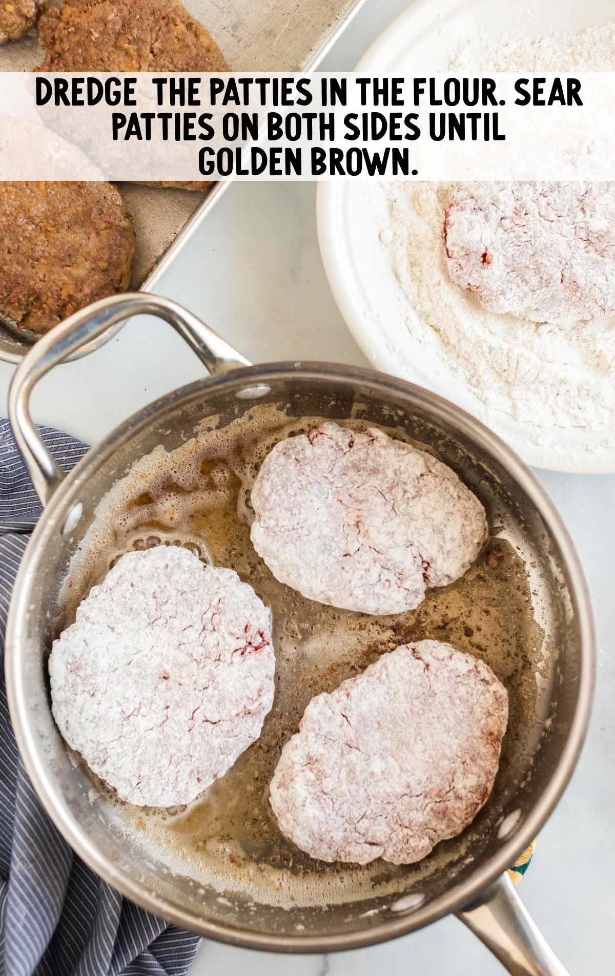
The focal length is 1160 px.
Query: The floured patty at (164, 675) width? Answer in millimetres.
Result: 110 millimetres
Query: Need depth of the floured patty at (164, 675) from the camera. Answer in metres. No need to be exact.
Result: 0.57 metres
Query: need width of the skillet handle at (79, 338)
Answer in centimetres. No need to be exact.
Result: 9 centimetres
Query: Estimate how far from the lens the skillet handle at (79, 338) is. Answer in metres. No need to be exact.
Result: 0.52 metres
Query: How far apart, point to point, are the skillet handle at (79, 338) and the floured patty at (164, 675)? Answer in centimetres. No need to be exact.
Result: 17 centimetres
